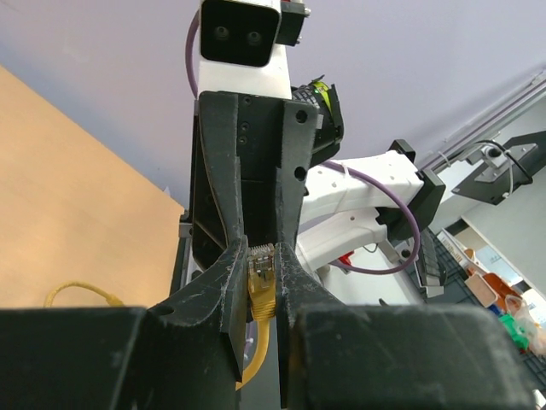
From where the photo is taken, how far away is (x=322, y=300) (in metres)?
0.081

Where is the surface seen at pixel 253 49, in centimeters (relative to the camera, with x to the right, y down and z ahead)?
(-1.2, -9.1, 18.9)

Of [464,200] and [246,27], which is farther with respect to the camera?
[464,200]

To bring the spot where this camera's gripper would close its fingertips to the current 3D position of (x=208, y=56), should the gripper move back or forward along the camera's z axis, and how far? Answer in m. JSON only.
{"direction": "forward", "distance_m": 0.041}

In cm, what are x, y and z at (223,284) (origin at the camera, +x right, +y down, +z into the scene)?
(-1.4, 2.1, 9.3)

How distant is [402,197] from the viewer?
42.1cm

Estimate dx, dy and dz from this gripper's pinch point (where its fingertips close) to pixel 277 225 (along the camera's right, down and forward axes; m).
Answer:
(0.007, -0.008, 0.018)

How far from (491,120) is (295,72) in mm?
436

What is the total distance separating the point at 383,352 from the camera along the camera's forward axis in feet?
0.102

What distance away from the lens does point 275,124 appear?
0.191 metres

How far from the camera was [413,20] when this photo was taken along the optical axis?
0.604 meters

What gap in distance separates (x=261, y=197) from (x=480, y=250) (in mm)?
2441

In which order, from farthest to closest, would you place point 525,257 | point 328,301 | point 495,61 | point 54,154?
point 525,257
point 495,61
point 54,154
point 328,301

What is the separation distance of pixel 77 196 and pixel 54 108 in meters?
0.202

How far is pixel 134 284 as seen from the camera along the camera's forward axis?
0.487 m

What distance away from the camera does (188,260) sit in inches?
24.62

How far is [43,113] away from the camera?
55.6 centimetres

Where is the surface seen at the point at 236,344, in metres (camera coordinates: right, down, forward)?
(-0.012, 0.040, 0.099)

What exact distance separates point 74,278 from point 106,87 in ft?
1.233

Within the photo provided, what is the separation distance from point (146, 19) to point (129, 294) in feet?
1.492

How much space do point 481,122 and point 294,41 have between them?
0.688 meters

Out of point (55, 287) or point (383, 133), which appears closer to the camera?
point (55, 287)

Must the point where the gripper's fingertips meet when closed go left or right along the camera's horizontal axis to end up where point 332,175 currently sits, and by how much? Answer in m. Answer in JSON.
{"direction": "right", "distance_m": 0.069}

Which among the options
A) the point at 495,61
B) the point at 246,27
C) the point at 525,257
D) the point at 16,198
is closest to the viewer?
the point at 246,27

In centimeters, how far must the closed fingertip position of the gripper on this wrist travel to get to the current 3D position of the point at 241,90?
9.2

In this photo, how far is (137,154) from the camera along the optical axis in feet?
2.275
